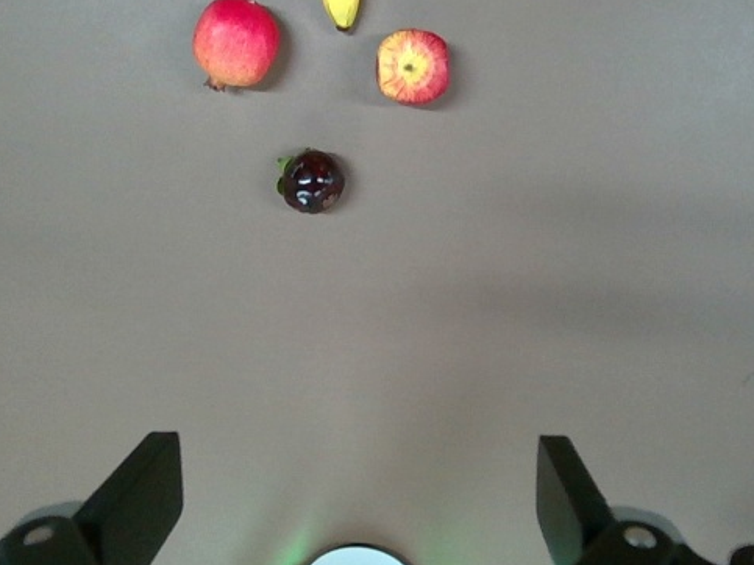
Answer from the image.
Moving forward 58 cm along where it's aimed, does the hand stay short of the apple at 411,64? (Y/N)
N

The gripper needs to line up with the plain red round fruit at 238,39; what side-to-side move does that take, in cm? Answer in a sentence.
The lateral move that lines the hand up with the plain red round fruit at 238,39 is 12.8 cm left.

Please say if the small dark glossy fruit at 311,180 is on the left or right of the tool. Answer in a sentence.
To reach the small dark glossy fruit at 311,180, the hand has to go left.

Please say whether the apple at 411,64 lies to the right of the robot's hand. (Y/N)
Y

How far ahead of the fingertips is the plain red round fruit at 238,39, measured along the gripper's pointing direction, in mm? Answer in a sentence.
Along the tool axis, the plain red round fruit at 238,39 sits beyond the tool tip by 377 mm.

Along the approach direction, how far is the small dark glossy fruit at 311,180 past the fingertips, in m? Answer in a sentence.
In the gripper's forward direction, the gap from the tips to the small dark glossy fruit at 311,180 measures 0.408 m.

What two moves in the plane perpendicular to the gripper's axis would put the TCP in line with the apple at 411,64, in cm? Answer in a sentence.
In the end effector's frame, pointing the fingers straight at the apple at 411,64 calls for a shift of 2.2 cm right and 18.0 cm up.

